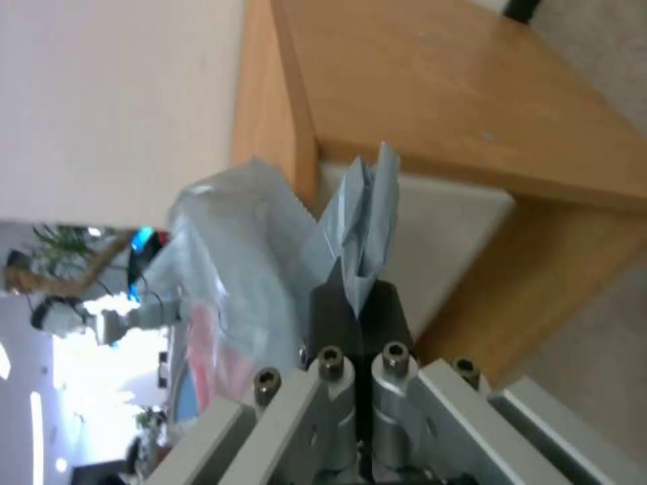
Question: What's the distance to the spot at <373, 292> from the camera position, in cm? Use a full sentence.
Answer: Measured from the camera, the spot at <373, 292> is 12.8cm away.

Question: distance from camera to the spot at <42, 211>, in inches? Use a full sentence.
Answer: Measured from the camera, the spot at <42, 211> is 21.1in away.

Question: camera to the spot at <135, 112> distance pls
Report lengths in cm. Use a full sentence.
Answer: The camera sees the spot at <135, 112> at a depth of 47.5cm.

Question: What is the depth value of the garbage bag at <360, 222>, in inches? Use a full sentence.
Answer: From the lens, the garbage bag at <360, 222> is about 5.2in away.

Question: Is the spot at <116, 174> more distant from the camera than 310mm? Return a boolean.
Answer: true

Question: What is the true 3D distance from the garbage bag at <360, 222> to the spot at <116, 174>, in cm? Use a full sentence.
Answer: The vector from the garbage bag at <360, 222> to the spot at <116, 174> has a length of 53.8cm.

